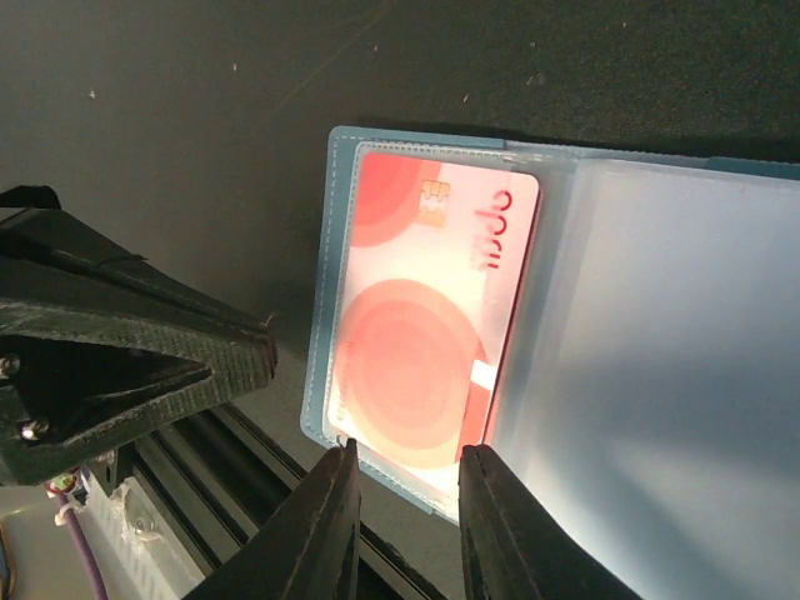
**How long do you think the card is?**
approx. 83 mm

